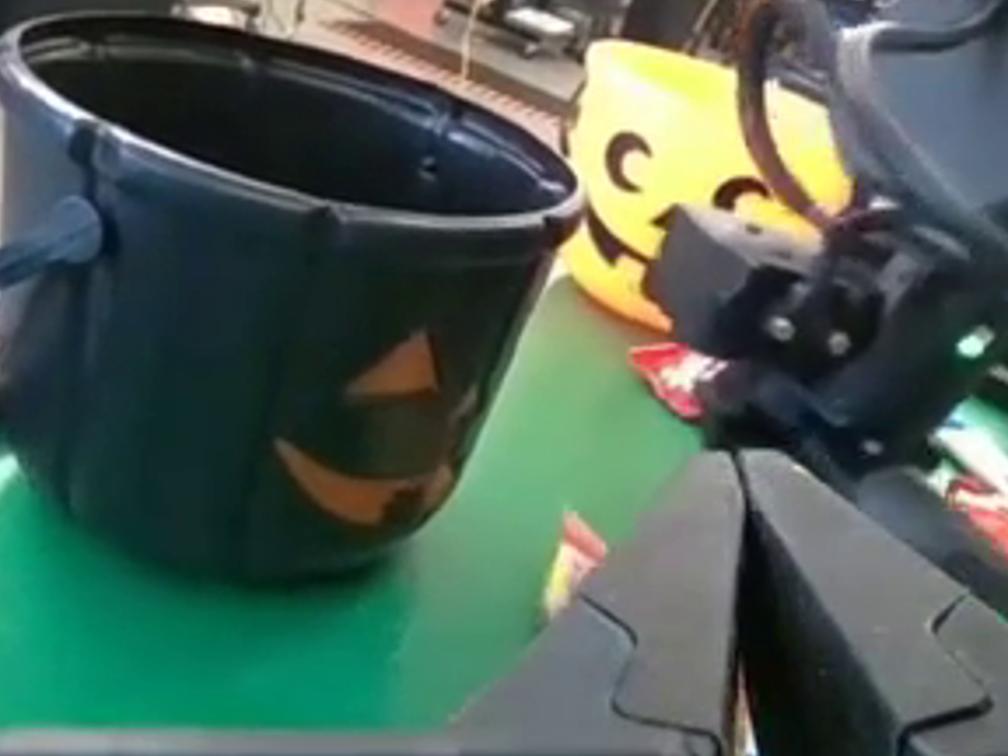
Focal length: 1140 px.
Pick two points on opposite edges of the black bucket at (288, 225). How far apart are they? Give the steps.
Actual size ≈ 14.2 cm
Edges: (5, 191), (485, 412)
Apparent size = √((485 - 5)² + (412 - 191)²) = 528 px
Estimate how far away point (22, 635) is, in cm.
29.8
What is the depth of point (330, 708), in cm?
31.1
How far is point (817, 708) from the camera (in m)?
0.075
